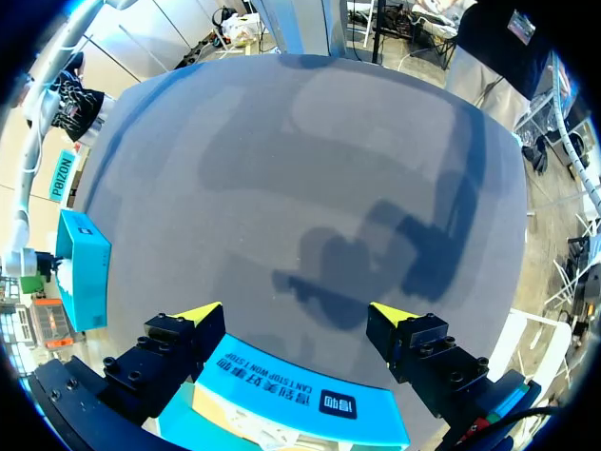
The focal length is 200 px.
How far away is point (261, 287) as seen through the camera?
30.7cm

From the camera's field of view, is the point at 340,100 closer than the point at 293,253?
No

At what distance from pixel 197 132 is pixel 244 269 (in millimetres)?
326

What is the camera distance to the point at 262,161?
13.33 inches

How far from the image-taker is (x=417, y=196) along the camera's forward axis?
287mm

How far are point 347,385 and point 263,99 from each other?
56.4 centimetres

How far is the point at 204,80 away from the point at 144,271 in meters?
0.535

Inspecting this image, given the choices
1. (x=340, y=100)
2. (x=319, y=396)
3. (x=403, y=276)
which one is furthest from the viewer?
(x=340, y=100)

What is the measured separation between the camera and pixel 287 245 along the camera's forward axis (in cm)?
31.0

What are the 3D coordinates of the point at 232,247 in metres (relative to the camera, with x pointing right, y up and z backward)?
(-0.115, -0.037, -0.325)

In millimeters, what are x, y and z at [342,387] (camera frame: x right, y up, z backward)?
(69, -257, -238)

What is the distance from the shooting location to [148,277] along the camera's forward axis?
0.351 metres

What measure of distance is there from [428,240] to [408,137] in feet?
0.607

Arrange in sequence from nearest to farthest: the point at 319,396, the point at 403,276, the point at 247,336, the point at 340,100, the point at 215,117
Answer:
the point at 319,396 < the point at 403,276 < the point at 247,336 < the point at 340,100 < the point at 215,117

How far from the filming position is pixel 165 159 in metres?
0.388

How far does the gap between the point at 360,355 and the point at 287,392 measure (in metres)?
0.132

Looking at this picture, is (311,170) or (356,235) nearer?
(356,235)

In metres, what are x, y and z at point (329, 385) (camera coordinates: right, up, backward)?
(0.047, -0.249, -0.238)

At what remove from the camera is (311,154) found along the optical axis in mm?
326

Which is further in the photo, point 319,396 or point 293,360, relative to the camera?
point 293,360

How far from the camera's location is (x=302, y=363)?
27.7 centimetres

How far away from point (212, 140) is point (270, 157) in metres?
0.148

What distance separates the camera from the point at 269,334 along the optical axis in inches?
11.54
